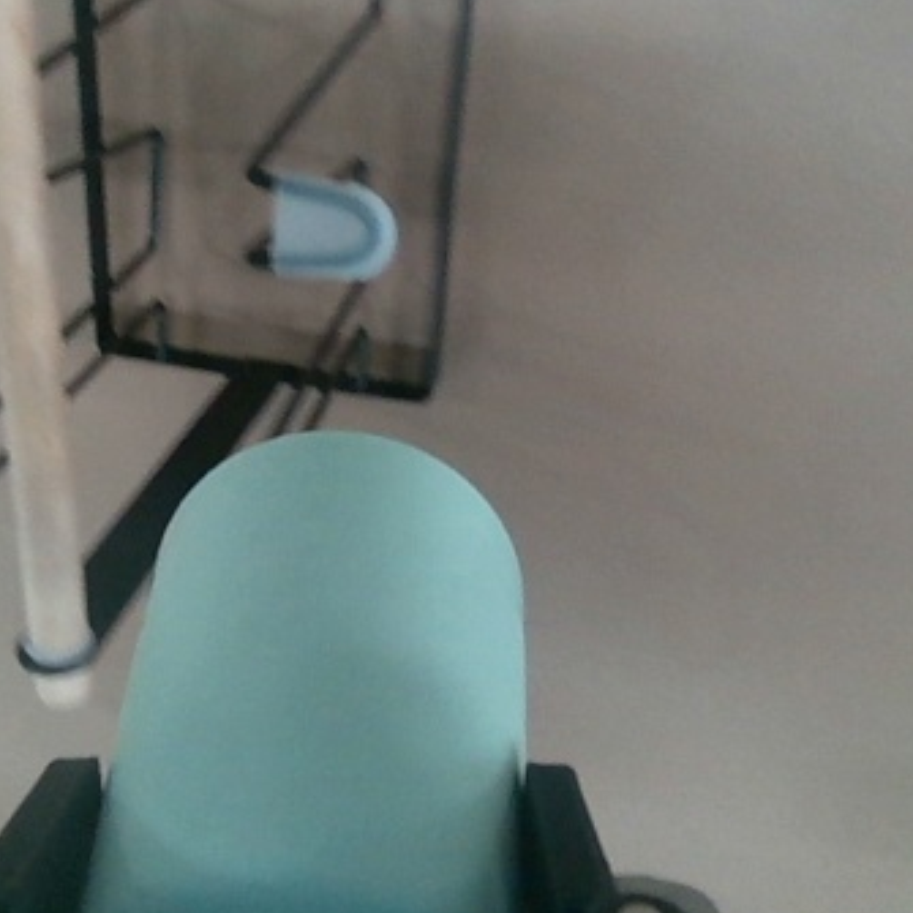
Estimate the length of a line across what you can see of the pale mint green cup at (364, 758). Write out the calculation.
Physical size ≈ 5.6 cm
Endpoints: (115, 753), (521, 762)
Apparent size = √((521 - 115)² + (762 - 753)²) = 406 px
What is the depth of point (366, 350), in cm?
39.1
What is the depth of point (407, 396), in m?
0.40
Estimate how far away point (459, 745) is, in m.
0.14
